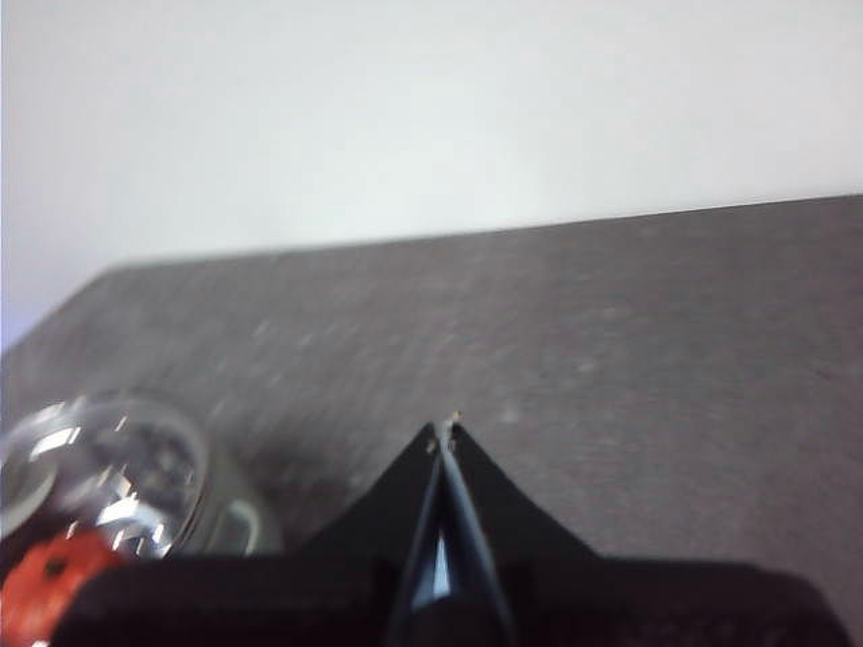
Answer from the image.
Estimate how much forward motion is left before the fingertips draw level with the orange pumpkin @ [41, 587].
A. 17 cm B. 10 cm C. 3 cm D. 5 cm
A

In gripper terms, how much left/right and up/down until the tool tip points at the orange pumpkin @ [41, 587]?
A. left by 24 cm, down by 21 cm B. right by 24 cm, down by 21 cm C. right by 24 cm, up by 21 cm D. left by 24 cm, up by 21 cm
A

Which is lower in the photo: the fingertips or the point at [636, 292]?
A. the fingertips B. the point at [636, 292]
A

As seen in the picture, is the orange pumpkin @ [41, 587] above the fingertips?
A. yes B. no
B

